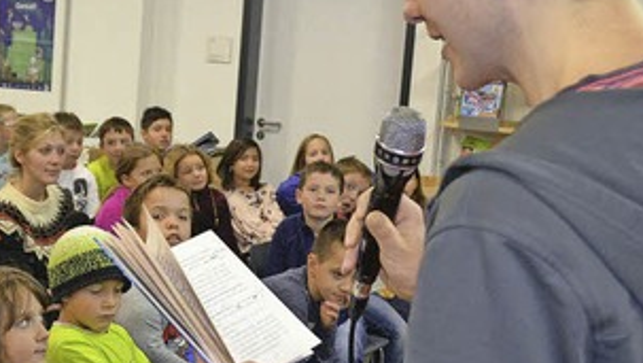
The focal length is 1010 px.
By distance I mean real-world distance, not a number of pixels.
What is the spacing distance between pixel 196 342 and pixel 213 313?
27 cm

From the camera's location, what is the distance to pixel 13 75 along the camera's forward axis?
660 cm

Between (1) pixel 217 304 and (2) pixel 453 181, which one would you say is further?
(1) pixel 217 304

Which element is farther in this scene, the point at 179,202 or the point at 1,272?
the point at 179,202

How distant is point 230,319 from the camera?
1340 millimetres

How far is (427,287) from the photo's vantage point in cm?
72

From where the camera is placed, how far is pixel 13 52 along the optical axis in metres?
6.59

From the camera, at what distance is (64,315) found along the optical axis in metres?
2.65

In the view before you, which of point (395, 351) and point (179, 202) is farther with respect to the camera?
point (395, 351)

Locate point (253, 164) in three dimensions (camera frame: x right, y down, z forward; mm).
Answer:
(-362, -90, 5392)

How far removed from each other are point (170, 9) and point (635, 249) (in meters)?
6.16

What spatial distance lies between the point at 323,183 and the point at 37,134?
1.22m

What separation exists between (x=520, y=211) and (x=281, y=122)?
240 inches

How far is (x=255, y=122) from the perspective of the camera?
22.2ft

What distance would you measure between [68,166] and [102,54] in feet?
6.43

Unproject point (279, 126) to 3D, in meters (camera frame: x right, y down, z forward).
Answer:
(-0.28, -0.37, 6.76)

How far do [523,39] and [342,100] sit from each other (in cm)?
593

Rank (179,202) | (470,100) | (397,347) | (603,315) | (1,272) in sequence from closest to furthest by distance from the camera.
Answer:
(603,315) < (1,272) < (179,202) < (397,347) < (470,100)

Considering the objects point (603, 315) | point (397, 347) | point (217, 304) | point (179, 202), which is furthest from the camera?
point (397, 347)

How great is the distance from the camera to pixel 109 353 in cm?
259

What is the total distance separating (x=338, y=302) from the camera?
342cm

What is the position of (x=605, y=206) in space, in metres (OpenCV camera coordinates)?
(0.18, 0.02, 0.69)

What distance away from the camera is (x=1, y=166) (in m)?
5.23
